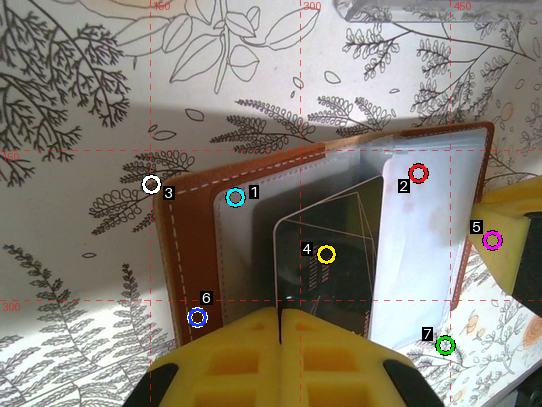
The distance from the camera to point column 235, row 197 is 9 cm.
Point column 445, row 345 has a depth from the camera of 21 cm.
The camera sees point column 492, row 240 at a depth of 14 cm.
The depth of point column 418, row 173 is 12 cm.
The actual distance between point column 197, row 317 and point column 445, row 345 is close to 18 cm.
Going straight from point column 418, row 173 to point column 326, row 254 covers 5 cm.
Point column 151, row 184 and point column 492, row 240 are 14 cm apart.
